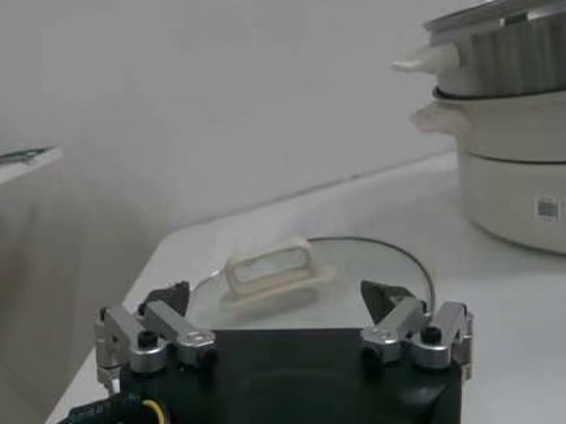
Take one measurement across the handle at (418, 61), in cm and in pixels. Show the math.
Actual size ≈ 6.5 cm
Edges: (391, 65), (458, 56)
Apparent size = sqrt((458 - 391)^2 + (65 - 56)^2) = 68 px
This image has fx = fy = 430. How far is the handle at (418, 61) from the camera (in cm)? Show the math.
Distance from the camera = focal length * actual size / apparent size = 430 * 6.5 / 68 = 41.1 cm
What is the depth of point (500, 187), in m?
0.39
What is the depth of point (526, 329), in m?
0.31
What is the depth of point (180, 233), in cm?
76.2
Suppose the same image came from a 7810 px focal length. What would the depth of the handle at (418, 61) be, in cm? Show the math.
Distance from the camera = focal length * actual size / apparent size = 7810 * 6.5 / 68 = 746.5 cm
